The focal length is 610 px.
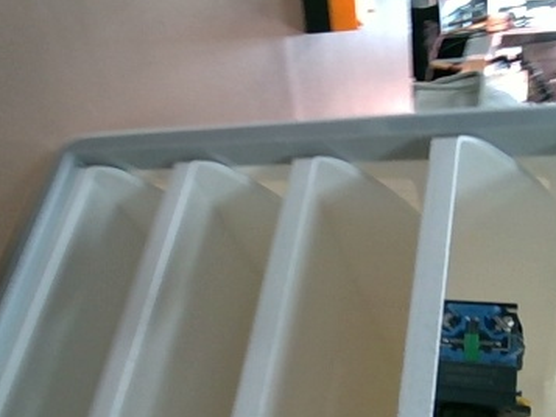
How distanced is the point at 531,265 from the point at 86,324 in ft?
0.73

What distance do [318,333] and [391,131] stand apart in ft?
0.32

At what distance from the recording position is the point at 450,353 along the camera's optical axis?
0.22 meters

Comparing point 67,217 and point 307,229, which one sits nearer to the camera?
point 307,229

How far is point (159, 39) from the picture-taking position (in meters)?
0.45

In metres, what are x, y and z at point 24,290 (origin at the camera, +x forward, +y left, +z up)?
(0.302, 0.130, -0.042)

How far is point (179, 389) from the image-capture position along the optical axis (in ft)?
0.93

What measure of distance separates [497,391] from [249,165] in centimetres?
16.1

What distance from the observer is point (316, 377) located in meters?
0.25

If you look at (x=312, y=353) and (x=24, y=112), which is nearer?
(x=312, y=353)

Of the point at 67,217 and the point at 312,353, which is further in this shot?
the point at 67,217

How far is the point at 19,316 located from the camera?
0.30 meters

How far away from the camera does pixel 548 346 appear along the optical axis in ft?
0.82

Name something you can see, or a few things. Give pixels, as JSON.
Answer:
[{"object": "drawer fronts", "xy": [220, 391]}]

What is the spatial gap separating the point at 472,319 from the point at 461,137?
3.17 inches

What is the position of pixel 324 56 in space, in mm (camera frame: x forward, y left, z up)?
(825, -62, 201)

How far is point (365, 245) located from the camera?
0.29m

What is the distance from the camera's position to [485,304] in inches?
9.03
